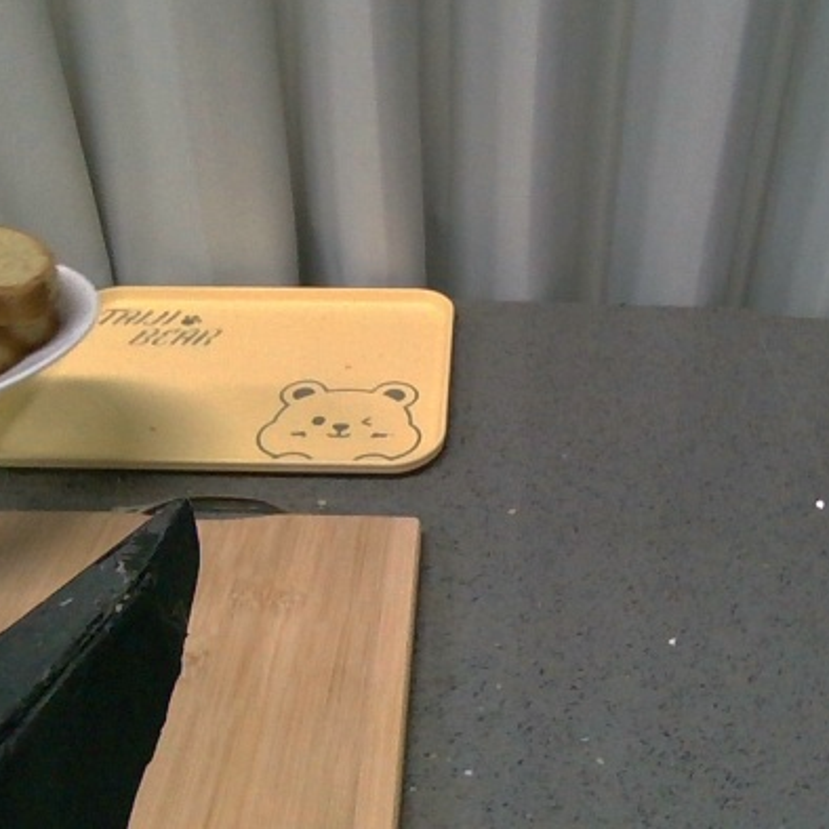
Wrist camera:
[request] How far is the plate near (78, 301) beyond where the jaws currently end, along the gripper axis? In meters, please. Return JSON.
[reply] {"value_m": 0.316}
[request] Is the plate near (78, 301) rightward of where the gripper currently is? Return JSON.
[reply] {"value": false}
